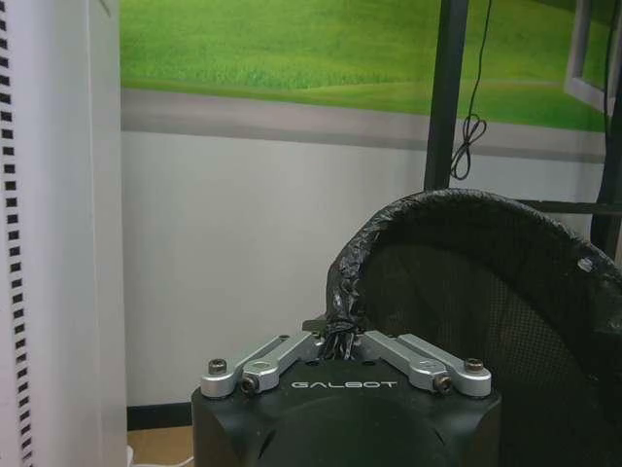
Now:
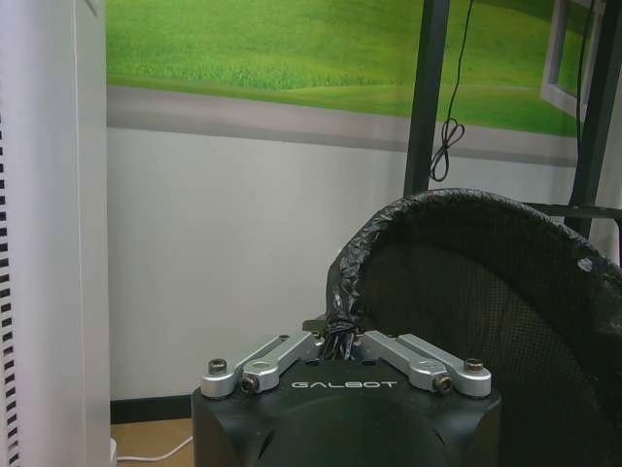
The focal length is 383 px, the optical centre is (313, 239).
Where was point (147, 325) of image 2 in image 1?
[163, 330]
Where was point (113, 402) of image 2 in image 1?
[129, 408]
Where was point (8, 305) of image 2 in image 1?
[20, 311]
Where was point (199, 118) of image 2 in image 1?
[214, 119]
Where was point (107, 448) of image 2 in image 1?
[124, 455]
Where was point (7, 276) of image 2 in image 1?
[19, 281]
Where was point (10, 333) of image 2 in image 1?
[23, 340]
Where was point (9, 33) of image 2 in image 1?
[20, 29]
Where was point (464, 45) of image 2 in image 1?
[483, 39]
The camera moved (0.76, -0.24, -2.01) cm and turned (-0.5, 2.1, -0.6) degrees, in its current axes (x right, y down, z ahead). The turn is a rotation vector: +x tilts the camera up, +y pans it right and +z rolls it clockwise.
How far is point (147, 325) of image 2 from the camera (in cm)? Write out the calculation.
In image 1: (163, 330)
Lens distortion: small
With the camera's turn undone = (163, 330) rotated by (0.5, -2.1, 0.6) degrees = (146, 326)
Parallax in x = 146 - 147 = -1 px, too small to triangulate
Depth: about 88.3 cm
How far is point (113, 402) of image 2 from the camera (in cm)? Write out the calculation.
In image 1: (129, 408)
Lens distortion: small
With the camera's turn undone = (129, 408) rotated by (0.5, -2.1, 0.6) degrees = (110, 405)
Parallax in x = 110 - 113 = -3 px, too small to triangulate
Depth: about 89.1 cm
